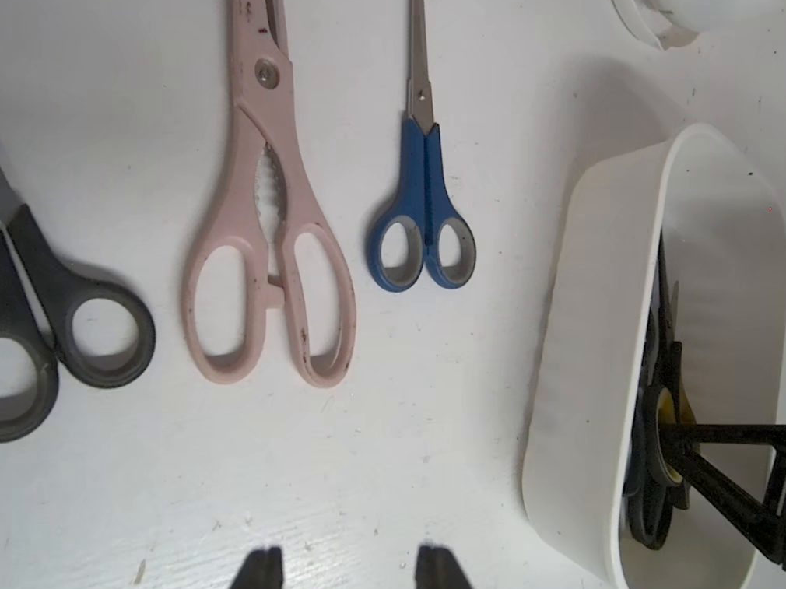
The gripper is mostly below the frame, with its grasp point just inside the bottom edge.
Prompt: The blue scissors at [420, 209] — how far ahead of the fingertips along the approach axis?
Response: About 17.7 centimeters along the axis.

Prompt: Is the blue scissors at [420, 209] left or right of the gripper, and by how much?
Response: From here, 3.3 centimeters right.

